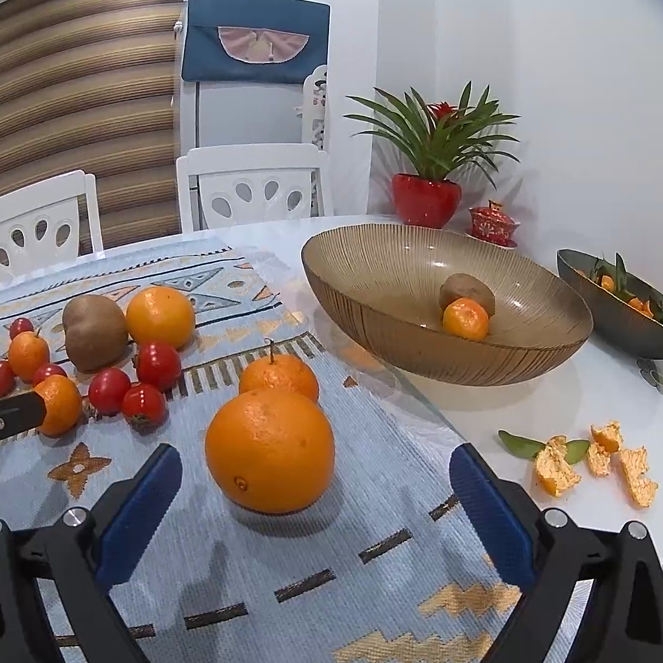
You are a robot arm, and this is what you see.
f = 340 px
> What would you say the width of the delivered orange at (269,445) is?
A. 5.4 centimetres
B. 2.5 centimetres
A. 5.4 centimetres
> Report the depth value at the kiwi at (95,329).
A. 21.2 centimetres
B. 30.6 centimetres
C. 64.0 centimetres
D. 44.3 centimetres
A. 21.2 centimetres
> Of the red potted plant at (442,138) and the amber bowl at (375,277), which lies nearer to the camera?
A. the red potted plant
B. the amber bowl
B. the amber bowl
